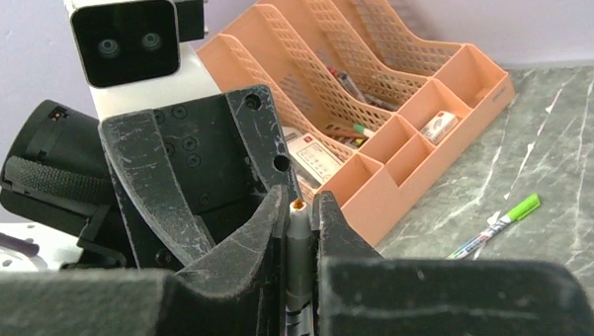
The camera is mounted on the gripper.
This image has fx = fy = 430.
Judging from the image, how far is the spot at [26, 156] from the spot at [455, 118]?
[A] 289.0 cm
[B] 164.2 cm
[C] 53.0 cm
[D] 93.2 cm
[C]
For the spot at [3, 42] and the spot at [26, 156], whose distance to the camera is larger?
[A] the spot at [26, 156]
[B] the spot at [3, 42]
[B]
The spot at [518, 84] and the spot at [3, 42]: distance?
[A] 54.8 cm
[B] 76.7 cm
[B]
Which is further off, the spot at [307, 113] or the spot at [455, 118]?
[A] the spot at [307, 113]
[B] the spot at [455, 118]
[A]
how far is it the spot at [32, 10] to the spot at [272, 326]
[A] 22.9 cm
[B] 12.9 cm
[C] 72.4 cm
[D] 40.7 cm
[C]
